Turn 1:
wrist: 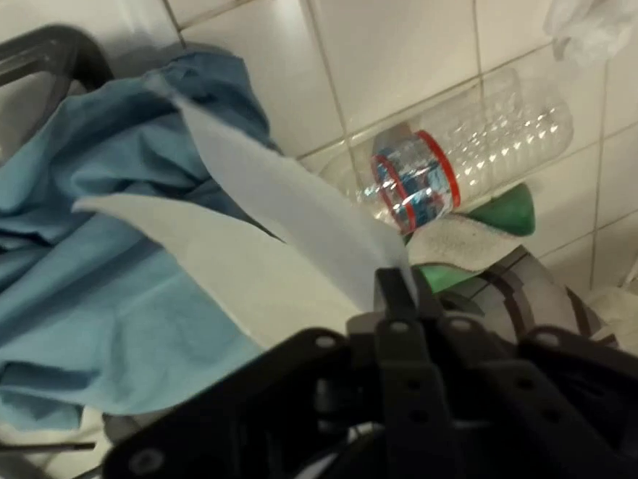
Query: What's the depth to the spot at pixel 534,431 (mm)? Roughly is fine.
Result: 86 mm, roughly.
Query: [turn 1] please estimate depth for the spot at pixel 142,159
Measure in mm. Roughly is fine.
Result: It's about 311 mm away.
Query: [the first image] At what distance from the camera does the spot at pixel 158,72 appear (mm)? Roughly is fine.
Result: The depth is 304 mm.
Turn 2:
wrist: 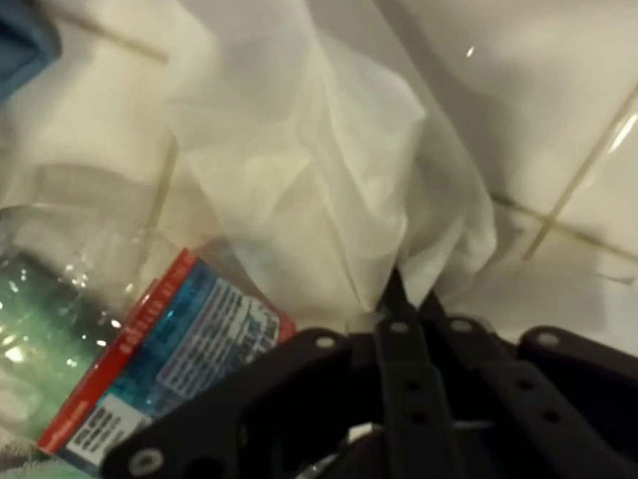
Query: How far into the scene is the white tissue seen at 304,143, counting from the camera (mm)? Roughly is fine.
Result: The depth is 148 mm.
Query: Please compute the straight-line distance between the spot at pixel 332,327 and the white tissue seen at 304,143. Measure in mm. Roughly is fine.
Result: About 58 mm.
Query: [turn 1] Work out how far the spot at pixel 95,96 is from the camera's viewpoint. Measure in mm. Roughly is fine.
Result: 293 mm or so.
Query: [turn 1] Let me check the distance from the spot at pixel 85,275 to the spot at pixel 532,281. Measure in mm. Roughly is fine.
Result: Looks like 354 mm.
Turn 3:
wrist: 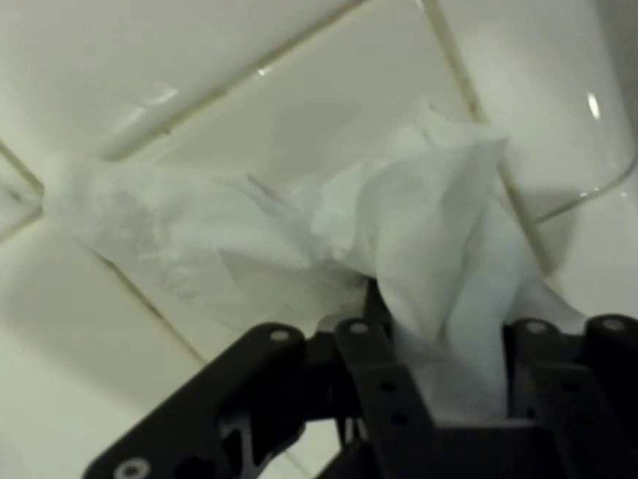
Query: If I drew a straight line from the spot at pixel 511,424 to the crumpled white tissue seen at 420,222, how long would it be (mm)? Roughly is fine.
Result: approx 68 mm
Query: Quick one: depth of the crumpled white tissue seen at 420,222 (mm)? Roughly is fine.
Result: Maybe 150 mm.
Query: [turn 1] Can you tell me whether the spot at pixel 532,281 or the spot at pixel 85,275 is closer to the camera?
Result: Closer: the spot at pixel 85,275
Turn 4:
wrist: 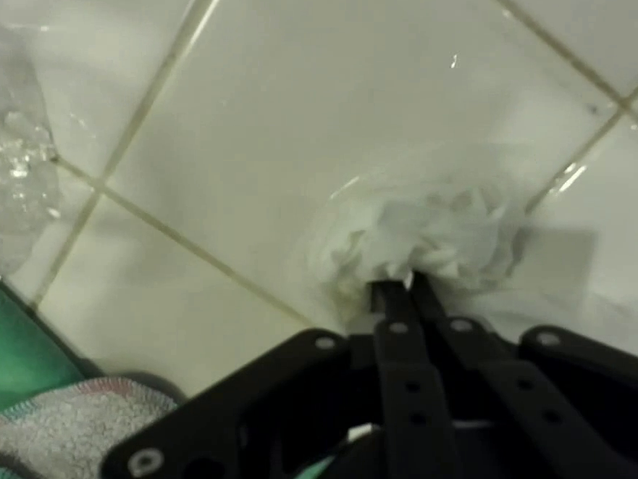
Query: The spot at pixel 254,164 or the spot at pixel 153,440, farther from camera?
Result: The spot at pixel 254,164 is further away.
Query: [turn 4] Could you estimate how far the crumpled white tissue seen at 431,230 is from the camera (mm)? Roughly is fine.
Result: It's about 155 mm away.
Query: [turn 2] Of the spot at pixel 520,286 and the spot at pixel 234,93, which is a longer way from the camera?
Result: The spot at pixel 520,286 is further.
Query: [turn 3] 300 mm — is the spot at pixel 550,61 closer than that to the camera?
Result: Yes
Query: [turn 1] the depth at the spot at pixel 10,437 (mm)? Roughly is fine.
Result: About 457 mm from the camera.
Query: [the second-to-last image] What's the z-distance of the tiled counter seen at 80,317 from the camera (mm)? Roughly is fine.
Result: 160 mm.
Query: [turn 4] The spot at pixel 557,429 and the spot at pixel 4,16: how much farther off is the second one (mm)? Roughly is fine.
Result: Approximately 62 mm.
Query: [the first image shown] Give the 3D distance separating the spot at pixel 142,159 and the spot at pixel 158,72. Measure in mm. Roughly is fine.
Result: Around 51 mm.
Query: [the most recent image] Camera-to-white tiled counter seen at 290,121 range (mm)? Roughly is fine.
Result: The camera is 155 mm from the white tiled counter seen at 290,121.
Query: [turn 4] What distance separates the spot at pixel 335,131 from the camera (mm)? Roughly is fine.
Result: It's roughly 155 mm from the lens.
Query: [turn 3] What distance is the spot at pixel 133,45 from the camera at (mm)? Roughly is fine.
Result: It's 129 mm away.
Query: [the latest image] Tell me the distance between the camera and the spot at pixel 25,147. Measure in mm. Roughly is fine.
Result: Around 163 mm.
